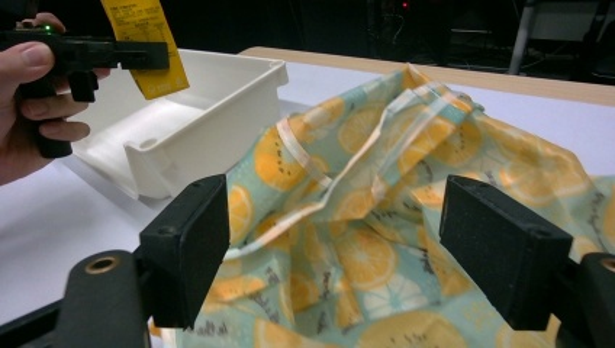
### How far is the bin near (x=211, y=109) located from the bag near (x=377, y=180)?
[1] 18 cm
[2] 12 cm
1

### I'd like the distance from the camera to the bin near (x=211, y=109).
[1] 63 cm
[2] 30 cm
[3] 15 cm
2

### Estimate the camera's range to the surface at (x=489, y=271).
[1] 8 cm
[2] 12 cm
[3] 5 cm
1

### Looking at this photo, what's the depth of the bag near (x=377, y=180)?
[1] 20 cm
[2] 29 cm
1

### What distance separates the surface at (x=45, y=193) from the camera?
[1] 39 cm
[2] 136 cm
[3] 73 cm
1

### Now determine: the surface at (x=372, y=132) or the surface at (x=549, y=168), which is farther from the camera?
[1] the surface at (x=372, y=132)
[2] the surface at (x=549, y=168)
1

